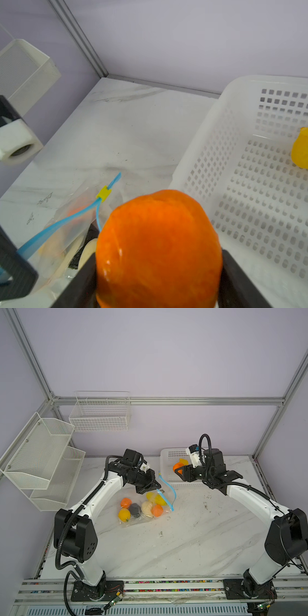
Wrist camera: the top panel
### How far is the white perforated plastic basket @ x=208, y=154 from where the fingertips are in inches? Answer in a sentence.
The white perforated plastic basket @ x=208, y=154 is 8.4 inches away.

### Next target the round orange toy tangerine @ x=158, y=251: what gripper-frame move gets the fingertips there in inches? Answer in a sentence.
Move 0.0 inches right, 0.8 inches up and 0.4 inches back.

